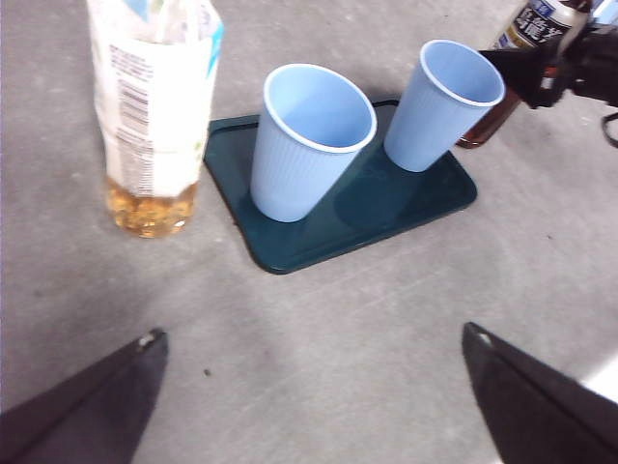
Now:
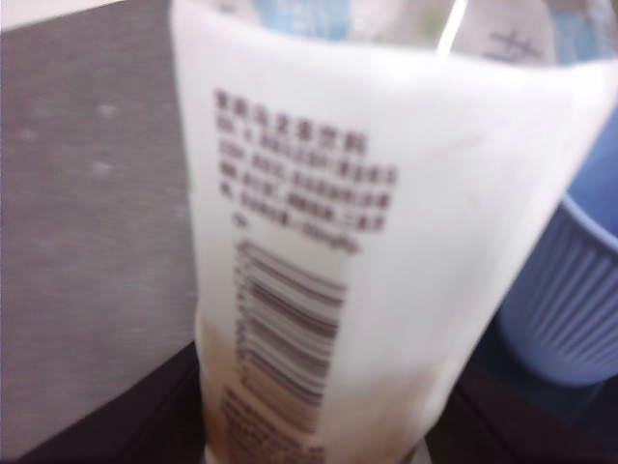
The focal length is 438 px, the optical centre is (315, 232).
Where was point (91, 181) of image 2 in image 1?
out of view
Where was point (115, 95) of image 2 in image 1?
out of view
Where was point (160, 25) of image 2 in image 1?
out of view
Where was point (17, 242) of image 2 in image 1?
out of view
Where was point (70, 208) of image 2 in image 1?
out of view
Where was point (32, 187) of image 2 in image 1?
out of view
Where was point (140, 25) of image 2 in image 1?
out of view
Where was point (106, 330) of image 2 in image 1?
out of view
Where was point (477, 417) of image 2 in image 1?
on the gripper
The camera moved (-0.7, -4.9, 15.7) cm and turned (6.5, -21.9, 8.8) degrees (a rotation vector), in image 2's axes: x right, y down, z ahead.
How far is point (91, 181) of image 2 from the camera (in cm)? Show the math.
Match in image 1: out of view, so can't triangulate
Depth by eye: about 32.5 cm
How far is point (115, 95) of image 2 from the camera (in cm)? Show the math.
Match in image 1: out of view, so can't triangulate
Depth by eye: about 39.3 cm
